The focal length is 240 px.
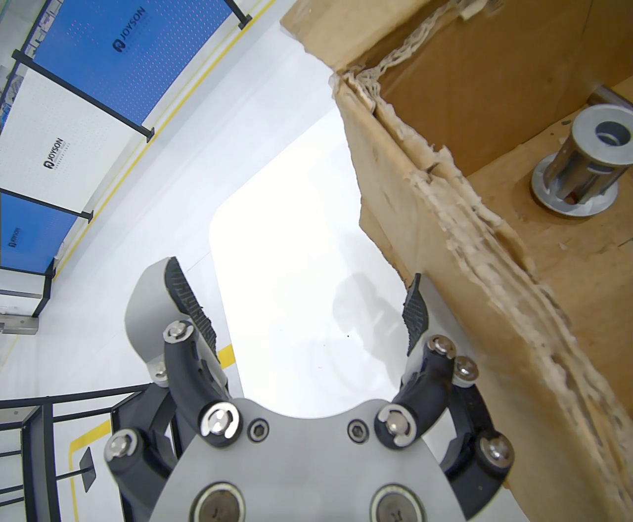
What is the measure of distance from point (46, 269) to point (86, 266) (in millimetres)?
1468

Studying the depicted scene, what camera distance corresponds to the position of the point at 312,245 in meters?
0.288

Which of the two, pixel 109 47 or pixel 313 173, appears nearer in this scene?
pixel 313 173

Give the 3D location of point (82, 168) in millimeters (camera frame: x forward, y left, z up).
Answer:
(2369, 2384, 1045)

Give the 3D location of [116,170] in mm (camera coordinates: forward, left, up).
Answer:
(2541, 2127, 1075)

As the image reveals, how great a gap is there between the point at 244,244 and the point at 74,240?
389.6 cm

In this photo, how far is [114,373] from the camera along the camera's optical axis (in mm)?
1749

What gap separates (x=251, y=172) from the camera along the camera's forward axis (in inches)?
56.59

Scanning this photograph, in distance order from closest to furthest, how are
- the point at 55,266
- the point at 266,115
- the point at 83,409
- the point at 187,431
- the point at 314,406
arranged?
the point at 314,406 < the point at 187,431 < the point at 266,115 < the point at 83,409 < the point at 55,266

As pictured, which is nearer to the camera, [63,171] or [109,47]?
[109,47]

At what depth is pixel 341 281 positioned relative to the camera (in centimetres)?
25.9

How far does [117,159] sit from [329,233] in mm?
3208

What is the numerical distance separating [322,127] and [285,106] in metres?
1.366

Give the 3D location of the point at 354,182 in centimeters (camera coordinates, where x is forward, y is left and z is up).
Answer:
(27.6, -5.5, 9.8)

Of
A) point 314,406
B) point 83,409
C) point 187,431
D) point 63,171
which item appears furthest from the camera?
point 63,171

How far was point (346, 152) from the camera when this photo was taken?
29.0 centimetres

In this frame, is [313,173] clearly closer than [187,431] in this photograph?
Yes

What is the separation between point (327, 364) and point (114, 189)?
331.6 cm

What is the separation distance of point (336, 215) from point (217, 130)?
6.169ft

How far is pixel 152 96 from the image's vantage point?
6.966 ft

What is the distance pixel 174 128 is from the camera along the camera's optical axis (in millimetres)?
2136

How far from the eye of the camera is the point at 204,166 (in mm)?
1716

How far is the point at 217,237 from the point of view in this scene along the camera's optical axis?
0.374 m
